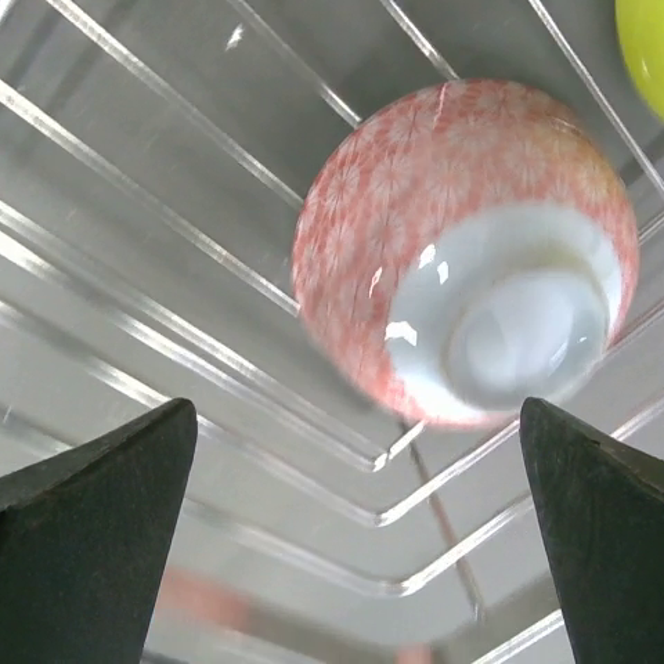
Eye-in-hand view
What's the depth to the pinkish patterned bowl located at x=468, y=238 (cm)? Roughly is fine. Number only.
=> 14
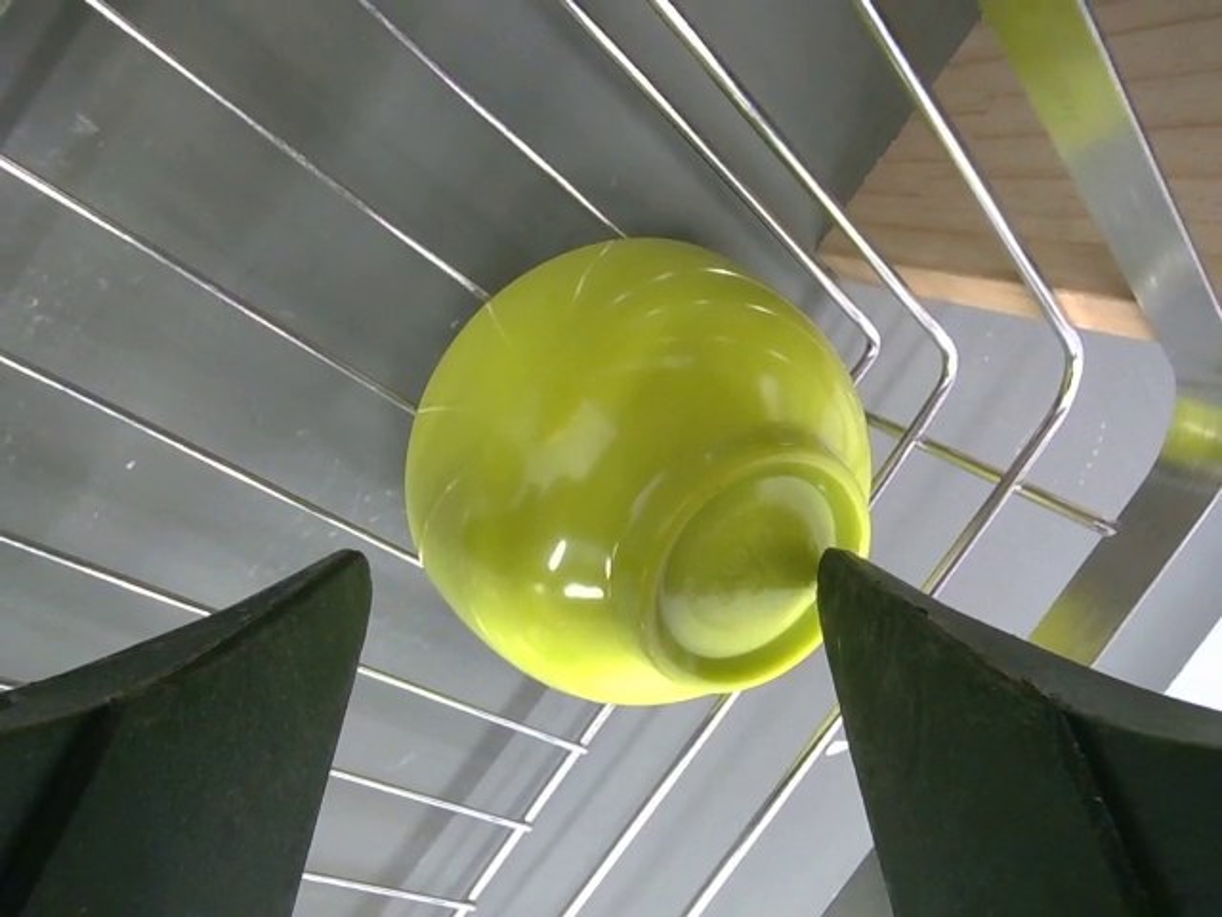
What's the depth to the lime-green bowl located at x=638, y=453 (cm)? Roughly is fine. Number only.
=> 13
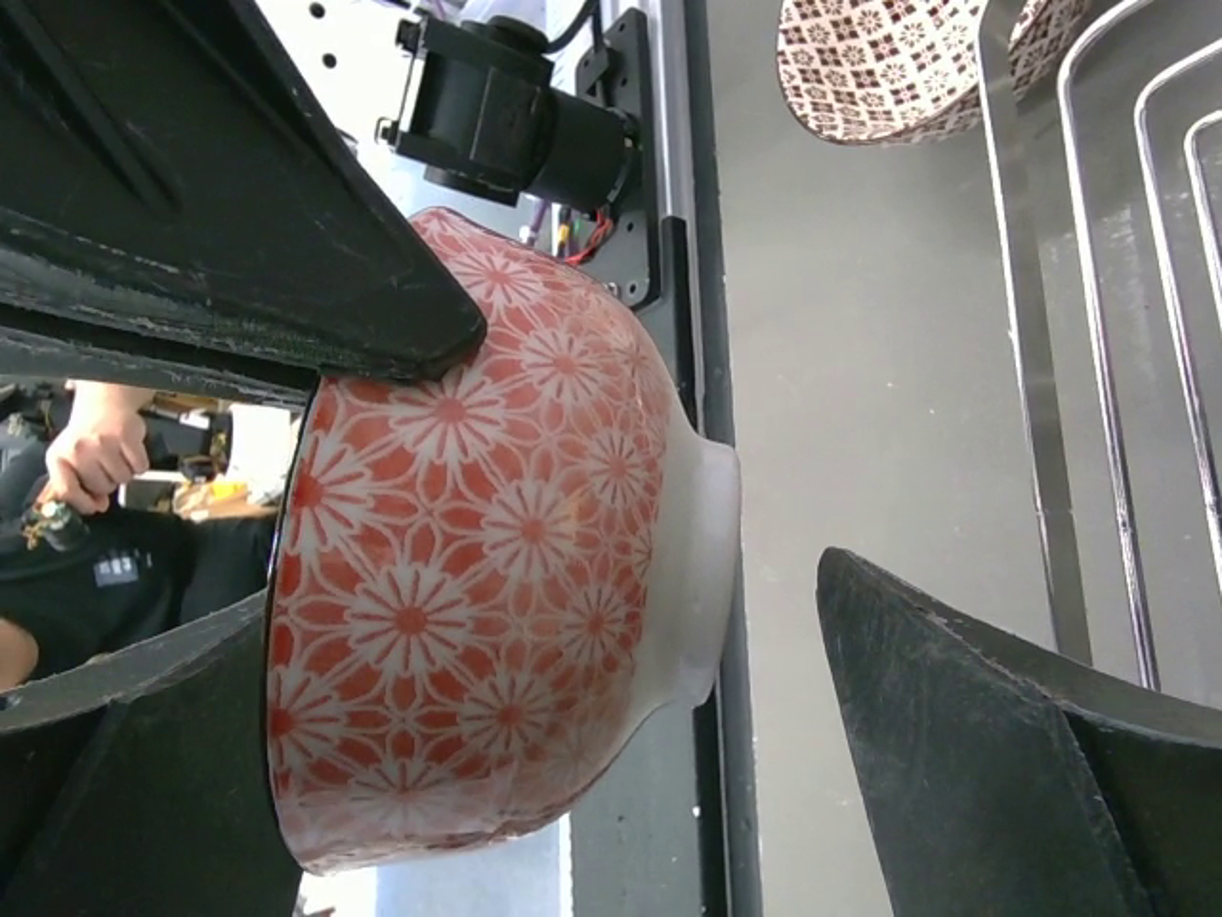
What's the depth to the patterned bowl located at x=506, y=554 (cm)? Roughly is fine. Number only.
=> 9
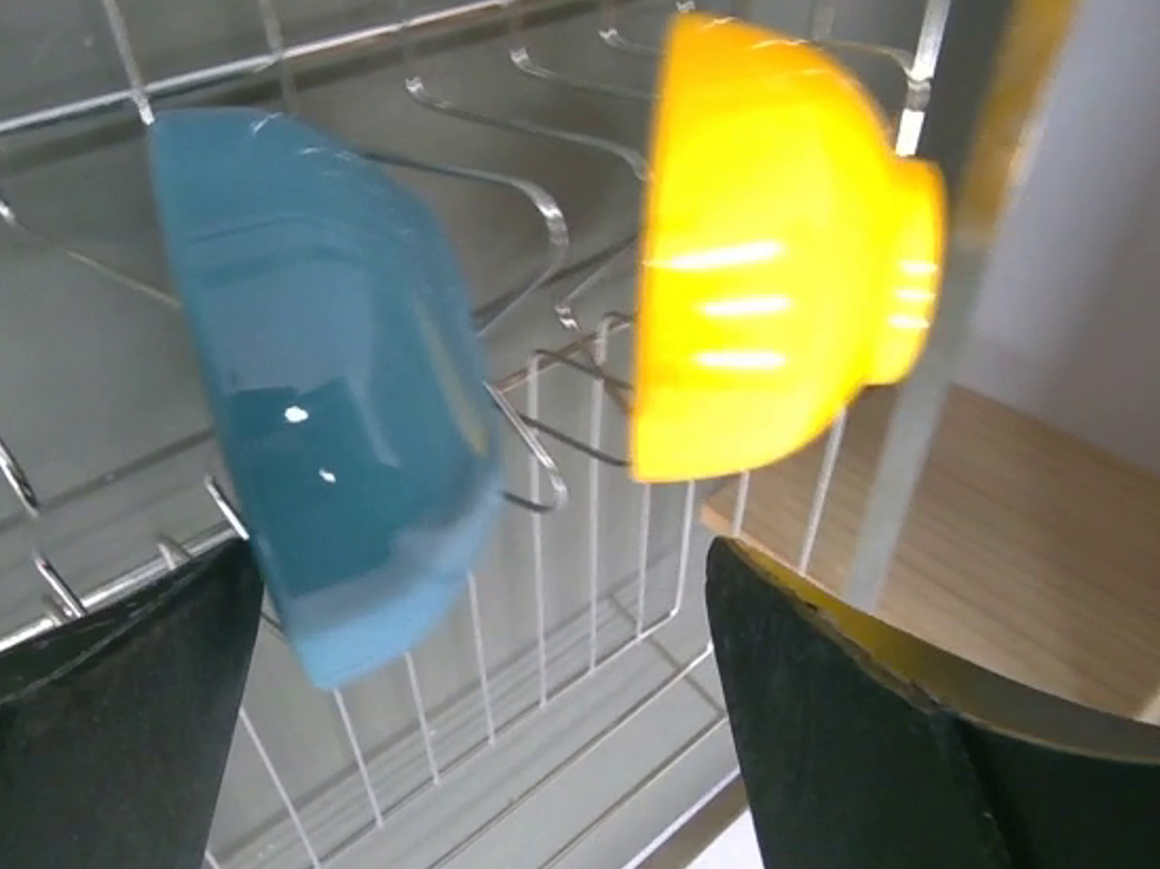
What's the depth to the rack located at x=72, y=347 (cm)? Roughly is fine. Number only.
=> 20
